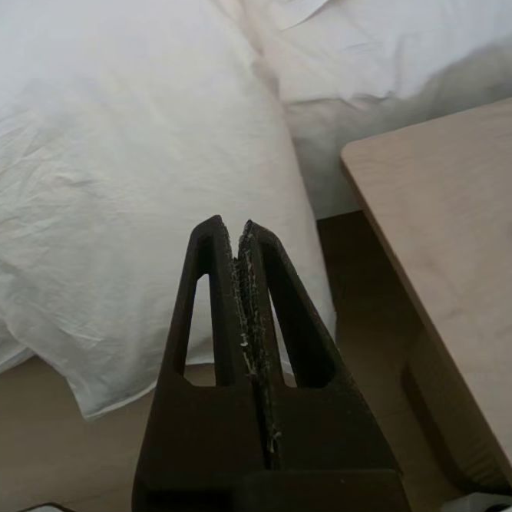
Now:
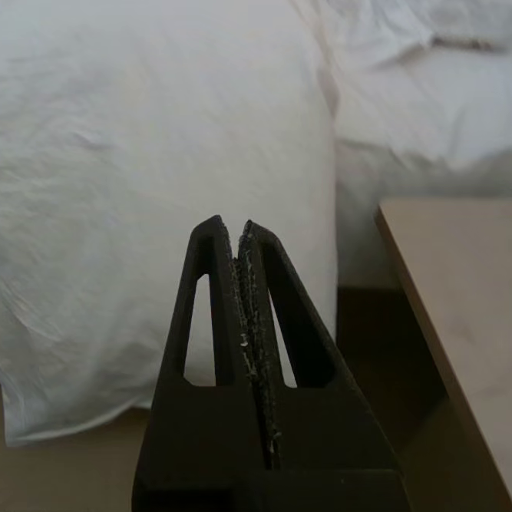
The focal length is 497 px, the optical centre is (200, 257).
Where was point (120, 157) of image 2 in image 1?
[103, 187]
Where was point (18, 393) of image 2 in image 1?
[81, 381]
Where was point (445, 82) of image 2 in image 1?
[380, 12]
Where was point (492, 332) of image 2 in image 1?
[451, 257]
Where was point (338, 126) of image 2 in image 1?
[286, 91]
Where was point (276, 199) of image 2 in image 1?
[245, 188]
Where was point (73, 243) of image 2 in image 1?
[87, 264]
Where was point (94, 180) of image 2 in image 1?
[87, 211]
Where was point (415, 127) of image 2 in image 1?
[359, 69]
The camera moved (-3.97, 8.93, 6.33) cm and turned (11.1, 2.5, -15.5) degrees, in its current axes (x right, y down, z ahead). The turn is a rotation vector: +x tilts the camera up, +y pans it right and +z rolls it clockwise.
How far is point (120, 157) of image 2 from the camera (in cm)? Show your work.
In image 1: (103, 187)
Lens distortion: small
Corrected for the turn = (103, 187) rotated by (-11.1, -2.5, 15.5) degrees = (91, 256)
Shift in y = 256 − 157 = 99 px
Pixels from centre = 256 − 257 = -1 px
Depth = (focal length × move down − pixels from centre × move ahead) ÷ shift = (497 × 8.93 − (-1) × 6.33) ÷ 99 = (4438.21 − (-6.33)) ÷ 99 = 4444.54 ÷ 99 = 44.9 cm
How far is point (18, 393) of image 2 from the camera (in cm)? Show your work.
In image 1: (81, 381)
Lens distortion: small
Corrected for the turn = (81, 381) rotated by (-11.1, -2.5, 15.5) degrees = (5, 447)
Shift in y = 447 − 393 = 54 px
Pixels from centre = 447 − 257 = 190 px
Depth = (focal length × move down − pixels from centre × move ahead) ÷ shift = (497 × 8.93 − 190 × 6.33) ÷ 54 = (4438.21 − 1202.7) ÷ 54 = 3235.51 ÷ 54 = 59.9 cm
